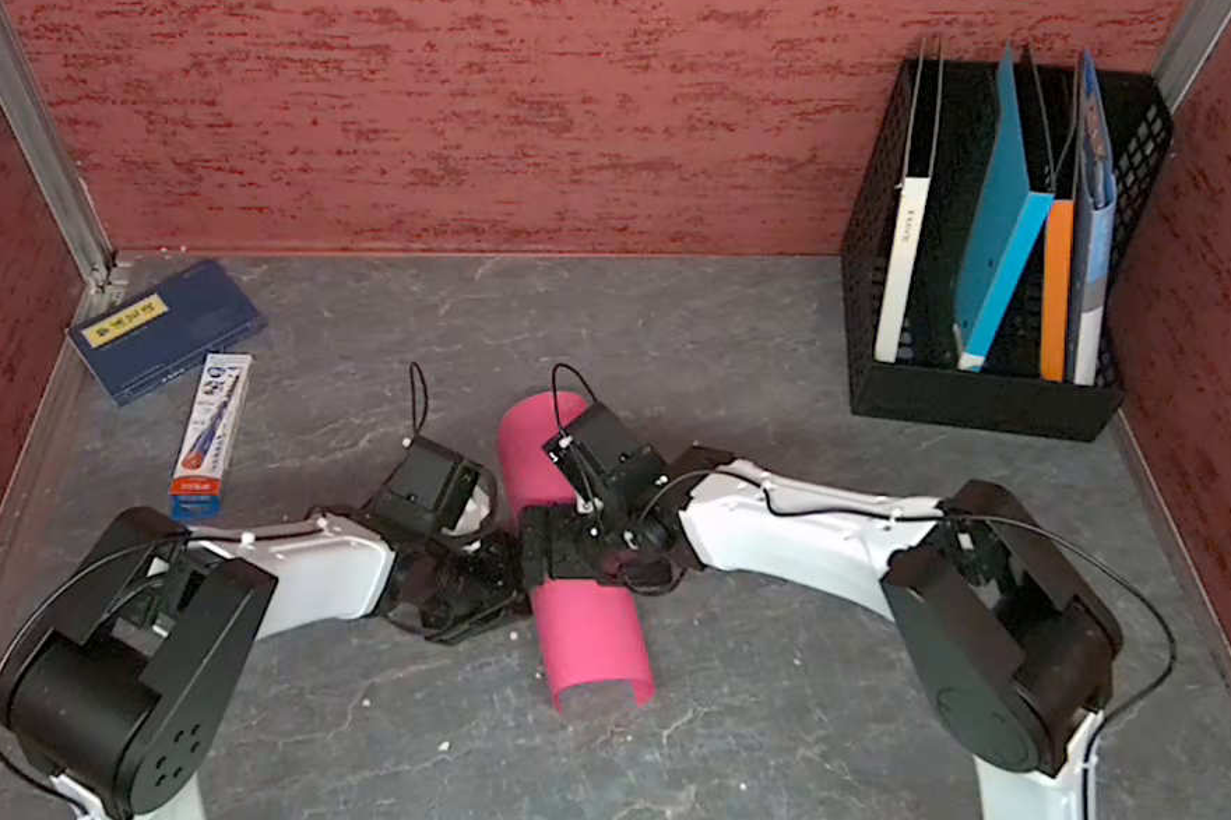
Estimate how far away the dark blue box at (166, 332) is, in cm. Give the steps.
Edge pixels: (89, 370), (243, 293)
True size ≈ 18.7 cm
Apparent size = √((243 - 89)² + (370 - 293)²) = 172 px
Focal length ≈ 1010 px
Distance = focal length · true size / apparent size = 1010 · 18.7 / 172 = 109.8 cm
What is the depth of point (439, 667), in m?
0.904
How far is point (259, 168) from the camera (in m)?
1.167
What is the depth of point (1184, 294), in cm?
104.7
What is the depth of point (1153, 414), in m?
1.099
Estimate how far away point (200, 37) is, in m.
1.030
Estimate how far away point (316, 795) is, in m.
0.841
